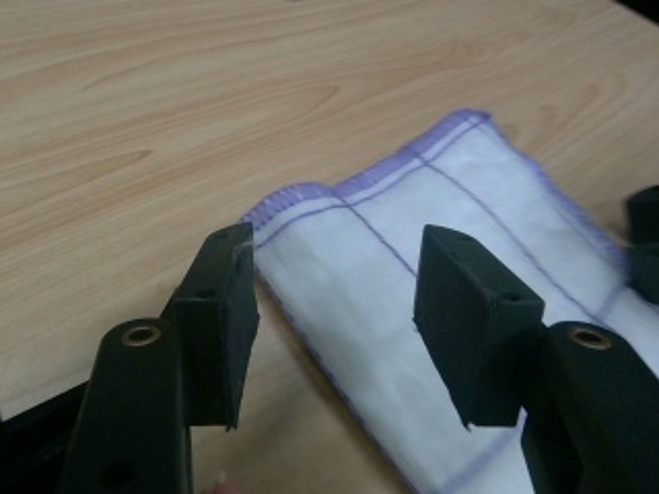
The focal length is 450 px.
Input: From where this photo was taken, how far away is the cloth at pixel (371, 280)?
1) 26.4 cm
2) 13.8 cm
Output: 2
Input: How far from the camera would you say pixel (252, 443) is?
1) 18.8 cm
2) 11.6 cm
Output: 2
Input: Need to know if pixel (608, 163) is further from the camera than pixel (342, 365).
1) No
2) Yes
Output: 2
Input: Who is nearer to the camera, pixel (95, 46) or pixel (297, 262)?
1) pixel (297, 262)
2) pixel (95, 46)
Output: 1
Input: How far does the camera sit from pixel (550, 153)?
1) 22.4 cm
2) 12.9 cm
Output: 1
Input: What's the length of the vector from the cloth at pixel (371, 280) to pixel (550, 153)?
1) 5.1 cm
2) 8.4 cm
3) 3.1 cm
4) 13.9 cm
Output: 4
